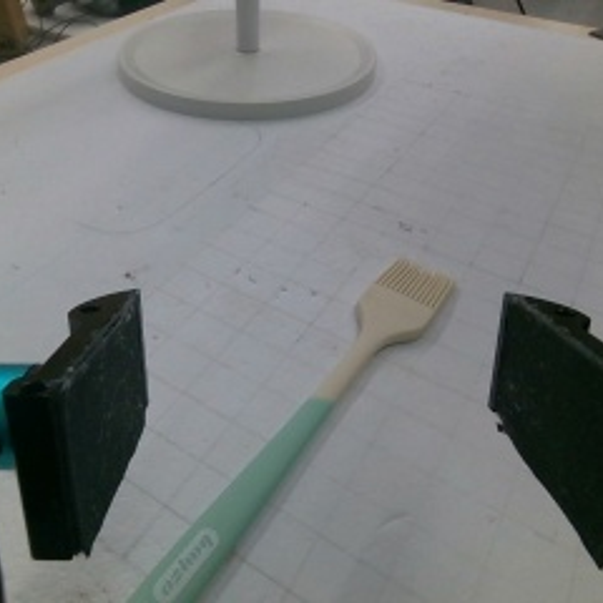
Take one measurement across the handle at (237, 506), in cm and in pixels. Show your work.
Real size ≈ 1.3 cm
Edges: (222, 494), (253, 520)
Size in the image = √((253 - 222)² + (520 - 494)²) = 40 px
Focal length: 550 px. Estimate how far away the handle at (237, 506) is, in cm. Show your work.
Distance from the camera = focal length · real size / size in the image = 550 · 1.3 / 40 = 17.9 cm
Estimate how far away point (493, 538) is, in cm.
17.4
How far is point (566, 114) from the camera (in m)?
0.40
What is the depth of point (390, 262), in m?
0.27
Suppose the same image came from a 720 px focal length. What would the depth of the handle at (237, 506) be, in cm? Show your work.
Distance from the camera = focal length · real size / size in the image = 720 · 1.3 / 40 = 23.4 cm
